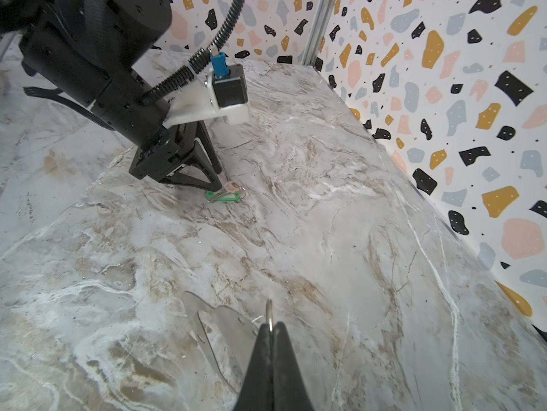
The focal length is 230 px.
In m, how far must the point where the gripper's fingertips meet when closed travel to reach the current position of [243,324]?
0.17

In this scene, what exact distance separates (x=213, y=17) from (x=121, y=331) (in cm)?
70.5

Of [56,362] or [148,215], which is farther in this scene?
[148,215]

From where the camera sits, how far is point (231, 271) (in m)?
0.28

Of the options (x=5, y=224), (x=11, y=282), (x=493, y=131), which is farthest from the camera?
(x=493, y=131)

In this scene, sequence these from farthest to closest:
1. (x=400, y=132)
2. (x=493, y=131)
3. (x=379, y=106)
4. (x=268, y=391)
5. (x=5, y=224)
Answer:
(x=379, y=106)
(x=400, y=132)
(x=493, y=131)
(x=5, y=224)
(x=268, y=391)

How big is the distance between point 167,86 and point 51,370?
0.816 ft

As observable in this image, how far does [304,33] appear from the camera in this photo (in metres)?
0.72

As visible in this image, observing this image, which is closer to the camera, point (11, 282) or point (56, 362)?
point (56, 362)

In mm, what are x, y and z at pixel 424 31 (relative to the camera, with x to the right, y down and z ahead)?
(306, -330, 463)

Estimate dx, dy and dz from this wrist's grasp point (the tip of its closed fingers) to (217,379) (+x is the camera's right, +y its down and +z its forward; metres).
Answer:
(-0.052, 0.104, 0.123)

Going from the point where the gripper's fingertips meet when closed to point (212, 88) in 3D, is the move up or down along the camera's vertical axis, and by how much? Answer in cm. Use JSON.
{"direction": "up", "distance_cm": 15.5}

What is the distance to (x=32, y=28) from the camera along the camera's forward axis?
17.5 cm

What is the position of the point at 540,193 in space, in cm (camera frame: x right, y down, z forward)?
(40.8, -1.8, 35.3)

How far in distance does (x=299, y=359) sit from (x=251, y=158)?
0.958 ft

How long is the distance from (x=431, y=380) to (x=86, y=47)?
1.481 feet

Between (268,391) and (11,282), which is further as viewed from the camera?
(11,282)

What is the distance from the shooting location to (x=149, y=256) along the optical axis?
0.878 feet

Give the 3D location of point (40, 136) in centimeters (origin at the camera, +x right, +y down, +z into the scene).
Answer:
(-33.3, -9.2, 32.5)

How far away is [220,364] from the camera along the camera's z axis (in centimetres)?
22.5

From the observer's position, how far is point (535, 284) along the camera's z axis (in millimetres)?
369

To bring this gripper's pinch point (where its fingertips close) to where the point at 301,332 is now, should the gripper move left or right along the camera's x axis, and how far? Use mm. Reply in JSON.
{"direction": "right", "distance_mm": 33}

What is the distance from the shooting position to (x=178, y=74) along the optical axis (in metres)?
0.21

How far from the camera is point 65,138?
0.33 m

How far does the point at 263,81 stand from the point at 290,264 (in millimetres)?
476

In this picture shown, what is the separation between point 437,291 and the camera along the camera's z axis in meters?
0.34

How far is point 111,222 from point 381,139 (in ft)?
1.94
